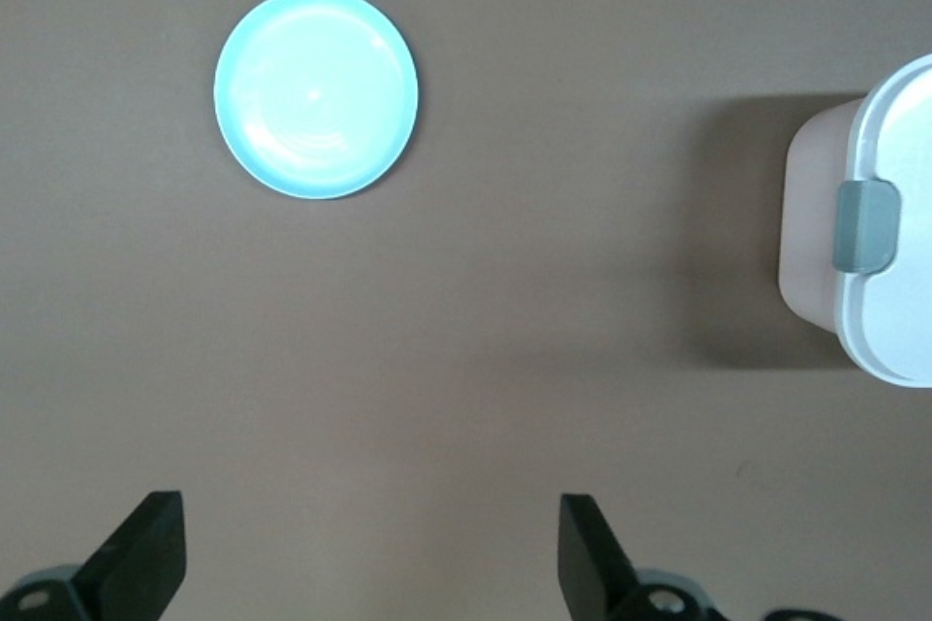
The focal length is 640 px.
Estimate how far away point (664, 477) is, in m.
0.637
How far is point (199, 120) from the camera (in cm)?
59.8
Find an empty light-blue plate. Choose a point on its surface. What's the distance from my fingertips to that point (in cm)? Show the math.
Where the fingertips would meet: pixel (371, 530), depth ~ 16.4 cm
Empty light-blue plate: pixel (316, 94), depth ~ 58.5 cm
Ahead = object depth - fingertip depth = 58.5 - 16.4 = 42.1 cm
Right of the fingertips ~ -7.7 cm
Down from the fingertips ~ -24.2 cm
Distance = sqrt(ahead**2 + right**2 + down**2) = sqrt(42.1**2 + (-7.7)**2 + (-24.2)**2) = 49.2 cm
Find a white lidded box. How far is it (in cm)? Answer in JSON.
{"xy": [886, 240], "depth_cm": 44.0}
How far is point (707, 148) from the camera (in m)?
0.587
